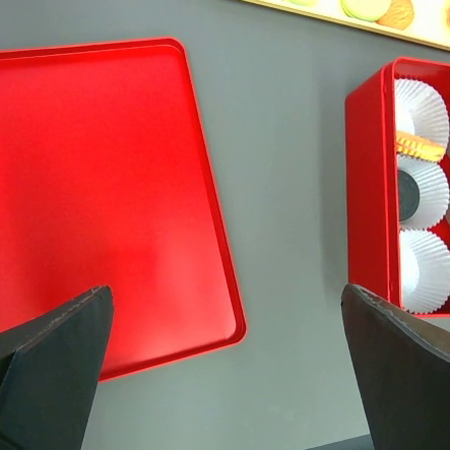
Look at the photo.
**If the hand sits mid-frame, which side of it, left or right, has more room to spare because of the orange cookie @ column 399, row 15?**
Left

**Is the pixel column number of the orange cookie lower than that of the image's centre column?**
No

